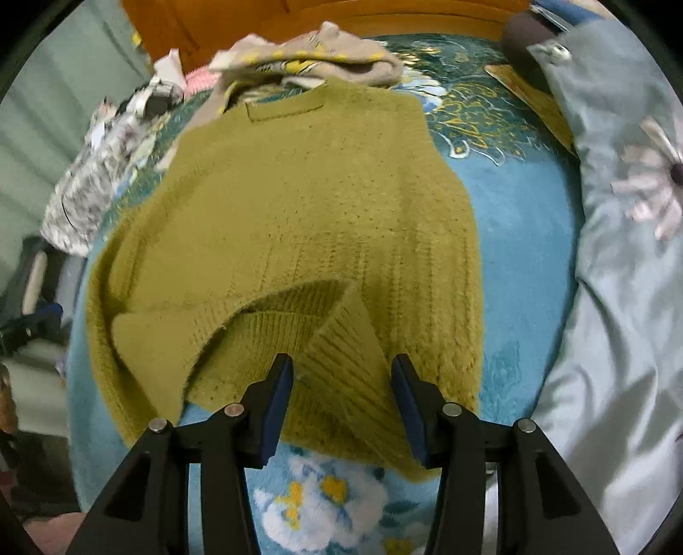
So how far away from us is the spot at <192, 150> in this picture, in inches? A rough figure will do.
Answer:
~12 in
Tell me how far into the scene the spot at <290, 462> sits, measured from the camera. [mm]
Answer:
~160 mm
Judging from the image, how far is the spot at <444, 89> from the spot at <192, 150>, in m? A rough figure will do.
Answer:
~0.38 m
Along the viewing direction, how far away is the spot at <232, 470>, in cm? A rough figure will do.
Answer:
~5 cm
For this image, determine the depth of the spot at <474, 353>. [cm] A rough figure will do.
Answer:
~15 cm
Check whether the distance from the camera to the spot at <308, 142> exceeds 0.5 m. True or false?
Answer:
false
